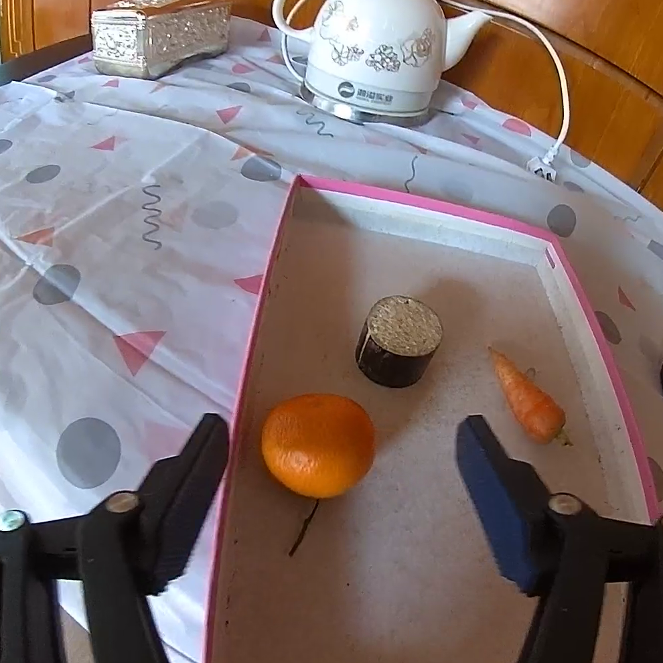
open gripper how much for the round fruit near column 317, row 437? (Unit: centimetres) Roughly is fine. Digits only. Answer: 4
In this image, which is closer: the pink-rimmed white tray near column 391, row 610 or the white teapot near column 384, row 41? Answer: pink-rimmed white tray
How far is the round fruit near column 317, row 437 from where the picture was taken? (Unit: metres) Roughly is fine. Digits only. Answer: 0.13
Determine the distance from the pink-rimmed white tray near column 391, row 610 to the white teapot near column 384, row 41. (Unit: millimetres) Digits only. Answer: 426
